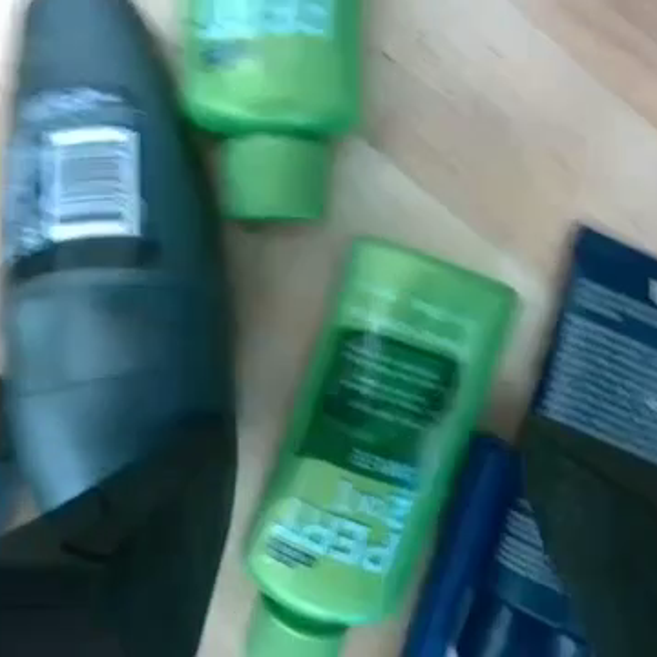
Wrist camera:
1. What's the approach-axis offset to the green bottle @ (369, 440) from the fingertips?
0.9 cm
